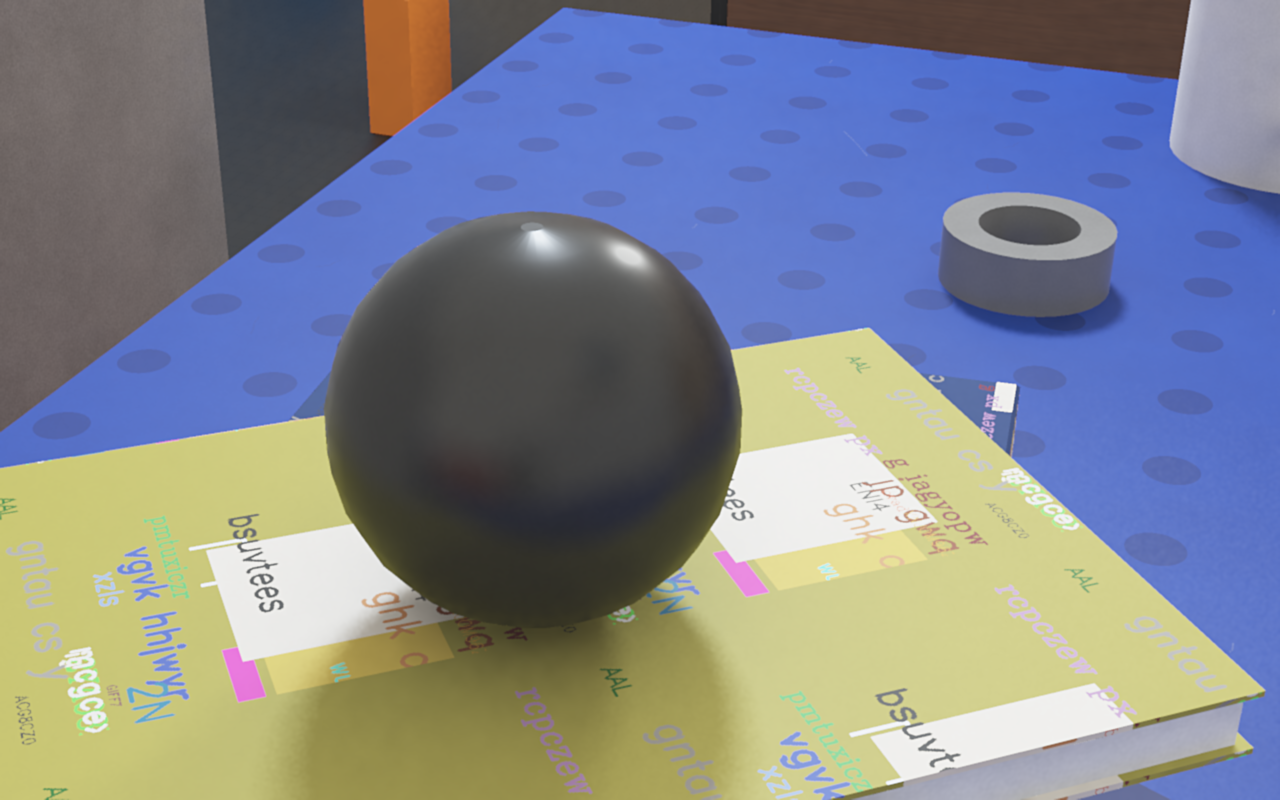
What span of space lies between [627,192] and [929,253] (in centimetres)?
11.1

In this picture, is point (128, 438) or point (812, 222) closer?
point (128, 438)

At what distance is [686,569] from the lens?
0.280m

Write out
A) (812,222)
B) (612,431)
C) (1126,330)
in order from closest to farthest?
(612,431) → (1126,330) → (812,222)

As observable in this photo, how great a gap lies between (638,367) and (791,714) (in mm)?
51

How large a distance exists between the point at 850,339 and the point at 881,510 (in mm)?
59

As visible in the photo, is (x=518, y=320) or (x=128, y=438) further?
(x=128, y=438)

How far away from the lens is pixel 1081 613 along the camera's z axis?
0.272 metres

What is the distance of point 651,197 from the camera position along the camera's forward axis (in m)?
0.665

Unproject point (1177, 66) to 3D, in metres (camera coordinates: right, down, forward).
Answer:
(0.307, -0.190, 1.088)

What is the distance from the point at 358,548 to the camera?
0.284m

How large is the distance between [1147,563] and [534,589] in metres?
0.261

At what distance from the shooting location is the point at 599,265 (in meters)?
0.243

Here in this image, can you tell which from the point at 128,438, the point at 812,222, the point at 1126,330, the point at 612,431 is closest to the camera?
the point at 612,431

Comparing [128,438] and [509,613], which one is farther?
[128,438]

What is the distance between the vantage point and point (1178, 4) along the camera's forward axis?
1.073 metres

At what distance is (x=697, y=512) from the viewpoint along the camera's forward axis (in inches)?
9.73

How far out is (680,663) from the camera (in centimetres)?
26.0

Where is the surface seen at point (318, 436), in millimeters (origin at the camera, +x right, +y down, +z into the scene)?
(-53, 6, 313)

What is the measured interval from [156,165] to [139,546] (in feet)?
2.201

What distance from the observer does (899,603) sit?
0.896 feet

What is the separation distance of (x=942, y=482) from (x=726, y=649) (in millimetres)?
58

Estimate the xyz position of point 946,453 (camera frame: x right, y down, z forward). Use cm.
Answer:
(5.0, 0.9, 31.1)
